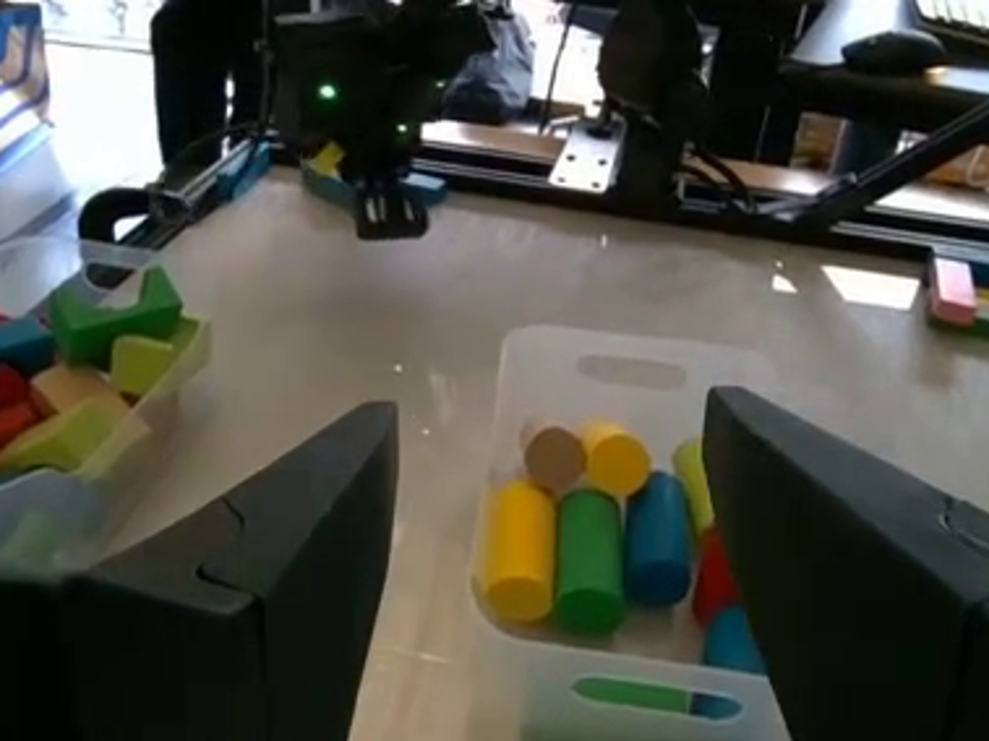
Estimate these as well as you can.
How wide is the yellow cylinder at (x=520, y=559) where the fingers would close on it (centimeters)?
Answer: 3.0 cm
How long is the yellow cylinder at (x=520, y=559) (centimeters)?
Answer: 6.3 cm
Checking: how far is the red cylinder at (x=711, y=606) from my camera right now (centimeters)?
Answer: 36.5 cm
